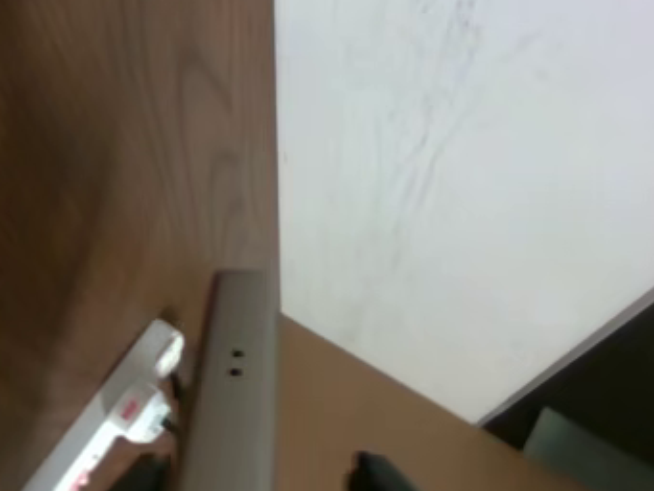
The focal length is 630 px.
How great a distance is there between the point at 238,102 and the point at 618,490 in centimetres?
81.4

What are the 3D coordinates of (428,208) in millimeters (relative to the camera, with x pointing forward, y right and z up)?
(597, 93, 35)

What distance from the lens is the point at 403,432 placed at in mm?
966

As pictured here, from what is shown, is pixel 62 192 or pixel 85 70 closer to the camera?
pixel 85 70

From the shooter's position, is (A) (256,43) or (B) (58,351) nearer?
(B) (58,351)

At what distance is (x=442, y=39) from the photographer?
1.417 ft

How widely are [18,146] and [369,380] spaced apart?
0.784m

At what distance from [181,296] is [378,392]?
0.477 meters

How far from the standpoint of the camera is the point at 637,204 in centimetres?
46.2

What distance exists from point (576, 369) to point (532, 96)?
1.670 ft

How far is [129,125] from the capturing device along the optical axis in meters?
0.387

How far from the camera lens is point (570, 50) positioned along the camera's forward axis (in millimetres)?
391

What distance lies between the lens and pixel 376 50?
0.471 m

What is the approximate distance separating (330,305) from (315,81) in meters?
0.446

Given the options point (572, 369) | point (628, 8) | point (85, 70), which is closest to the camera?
point (85, 70)

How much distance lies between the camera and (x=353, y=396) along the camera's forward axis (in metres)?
0.992

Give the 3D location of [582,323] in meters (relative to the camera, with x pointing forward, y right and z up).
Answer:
(0.613, 0.240, -0.074)

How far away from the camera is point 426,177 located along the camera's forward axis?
22.11 inches

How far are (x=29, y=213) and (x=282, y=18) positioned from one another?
26.1 cm

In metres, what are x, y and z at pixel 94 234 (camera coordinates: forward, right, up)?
(0.415, -0.159, 0.007)

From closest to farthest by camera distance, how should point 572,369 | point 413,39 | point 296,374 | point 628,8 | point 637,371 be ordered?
point 628,8 < point 413,39 < point 637,371 < point 572,369 < point 296,374

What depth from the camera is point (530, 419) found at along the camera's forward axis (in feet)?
3.148

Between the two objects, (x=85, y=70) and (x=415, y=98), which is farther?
(x=415, y=98)
